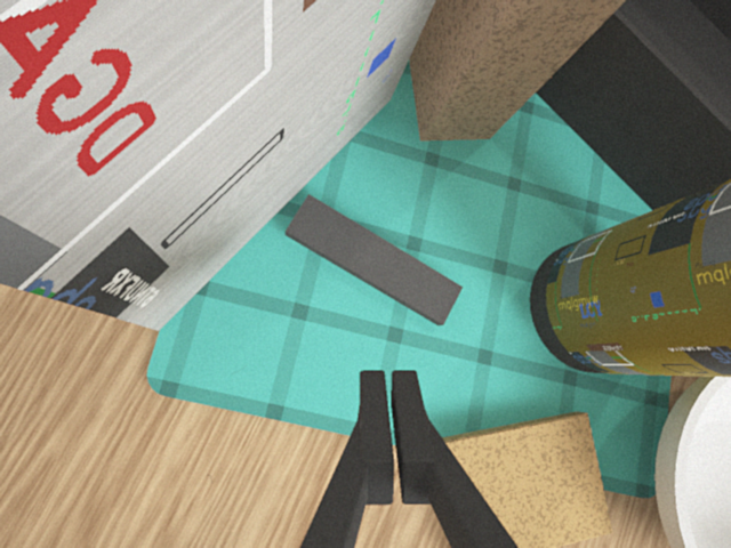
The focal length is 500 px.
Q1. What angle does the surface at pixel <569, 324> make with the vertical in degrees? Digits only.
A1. 0

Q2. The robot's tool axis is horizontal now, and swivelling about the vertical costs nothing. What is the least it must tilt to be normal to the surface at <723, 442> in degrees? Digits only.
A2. 90

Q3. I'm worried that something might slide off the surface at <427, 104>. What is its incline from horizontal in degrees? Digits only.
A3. 90

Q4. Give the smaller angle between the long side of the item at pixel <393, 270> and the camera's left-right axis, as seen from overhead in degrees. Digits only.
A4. 29

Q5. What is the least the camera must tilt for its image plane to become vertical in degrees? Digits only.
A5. 75

